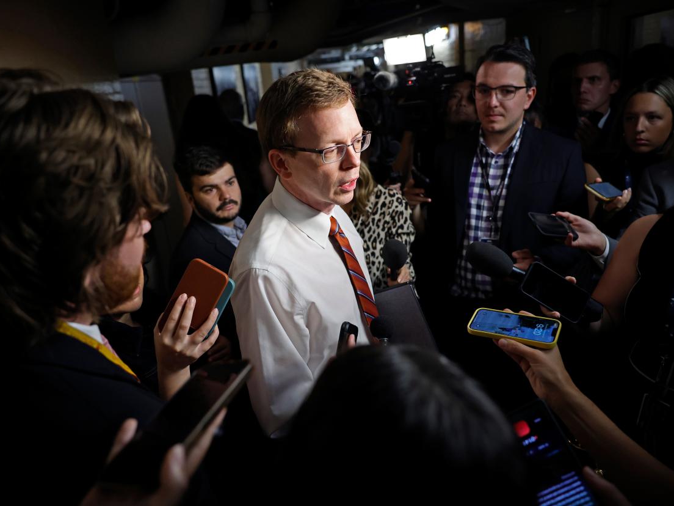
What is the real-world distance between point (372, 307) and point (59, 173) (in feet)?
3.53

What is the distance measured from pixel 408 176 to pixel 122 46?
2.32 meters

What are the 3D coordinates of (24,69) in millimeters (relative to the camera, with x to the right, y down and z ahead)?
(-558, -328, 808)

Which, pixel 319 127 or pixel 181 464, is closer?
pixel 181 464

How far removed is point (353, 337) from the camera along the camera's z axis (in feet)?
4.08

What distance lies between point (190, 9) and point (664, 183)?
128 inches

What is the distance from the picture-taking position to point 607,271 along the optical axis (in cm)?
163

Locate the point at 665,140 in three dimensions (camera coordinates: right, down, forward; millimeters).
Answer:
(1838, -627, 2547)

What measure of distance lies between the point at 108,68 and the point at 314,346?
2.64m

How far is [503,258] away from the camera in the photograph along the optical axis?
1615mm

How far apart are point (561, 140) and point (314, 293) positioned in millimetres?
1693

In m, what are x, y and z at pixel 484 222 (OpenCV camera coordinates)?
(0.79, -0.16, 2.42)

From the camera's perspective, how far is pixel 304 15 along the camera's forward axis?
4.73 meters

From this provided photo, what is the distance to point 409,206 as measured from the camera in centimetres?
288

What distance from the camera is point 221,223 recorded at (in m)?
2.50

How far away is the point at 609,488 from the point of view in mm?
861

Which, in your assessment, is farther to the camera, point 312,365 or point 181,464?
point 312,365

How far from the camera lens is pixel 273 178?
321 centimetres

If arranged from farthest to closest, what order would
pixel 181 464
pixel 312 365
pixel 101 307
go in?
1. pixel 312 365
2. pixel 101 307
3. pixel 181 464

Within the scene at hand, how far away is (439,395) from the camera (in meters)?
0.52

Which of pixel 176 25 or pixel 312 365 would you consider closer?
pixel 312 365

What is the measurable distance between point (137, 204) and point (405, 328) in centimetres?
105

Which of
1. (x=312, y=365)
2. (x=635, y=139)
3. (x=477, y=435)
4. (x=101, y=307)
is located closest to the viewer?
(x=477, y=435)
